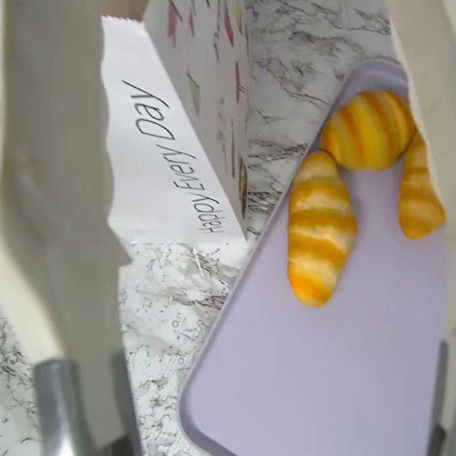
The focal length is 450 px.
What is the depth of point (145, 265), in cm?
41.5
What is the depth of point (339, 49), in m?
0.47
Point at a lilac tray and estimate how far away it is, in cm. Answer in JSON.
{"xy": [307, 395], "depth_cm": 37.8}
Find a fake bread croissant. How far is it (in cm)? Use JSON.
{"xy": [320, 212], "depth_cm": 38.2}
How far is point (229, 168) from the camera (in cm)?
32.5
